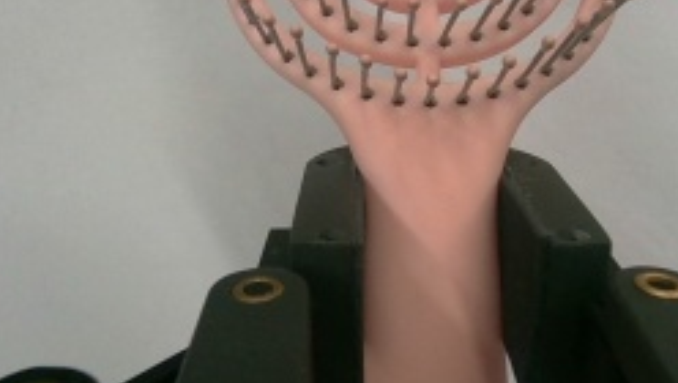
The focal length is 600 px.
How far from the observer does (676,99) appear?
0.618 feet

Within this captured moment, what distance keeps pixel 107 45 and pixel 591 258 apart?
19.9cm

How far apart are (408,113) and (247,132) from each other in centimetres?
10.9

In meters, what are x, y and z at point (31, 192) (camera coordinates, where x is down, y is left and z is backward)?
(0.001, 0.097, -0.195)

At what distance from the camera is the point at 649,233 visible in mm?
166

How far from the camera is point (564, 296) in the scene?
77mm

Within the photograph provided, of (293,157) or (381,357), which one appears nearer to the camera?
(381,357)

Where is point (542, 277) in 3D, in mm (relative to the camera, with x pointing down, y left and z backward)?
(12, -27, -77)

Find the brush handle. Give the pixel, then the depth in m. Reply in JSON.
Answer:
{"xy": [436, 291], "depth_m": 0.092}

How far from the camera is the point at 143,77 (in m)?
0.214

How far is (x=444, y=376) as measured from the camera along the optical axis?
0.298 ft

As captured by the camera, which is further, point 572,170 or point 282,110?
point 282,110

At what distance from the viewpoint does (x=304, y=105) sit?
20.2cm

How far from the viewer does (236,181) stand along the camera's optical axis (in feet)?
0.622

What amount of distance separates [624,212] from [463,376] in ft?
0.346

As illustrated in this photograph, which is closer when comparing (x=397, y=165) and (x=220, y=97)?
(x=397, y=165)

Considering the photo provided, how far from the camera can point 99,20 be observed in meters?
0.231

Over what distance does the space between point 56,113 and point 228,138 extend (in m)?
0.062
